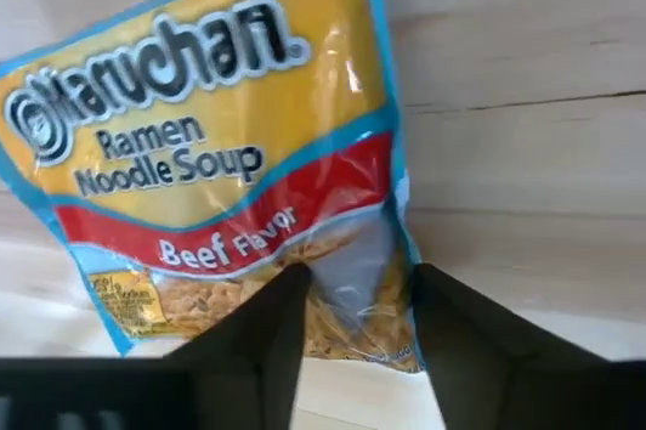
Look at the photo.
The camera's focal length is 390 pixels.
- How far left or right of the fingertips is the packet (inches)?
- left: 1.7 inches
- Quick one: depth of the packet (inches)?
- approx. 3.7 inches
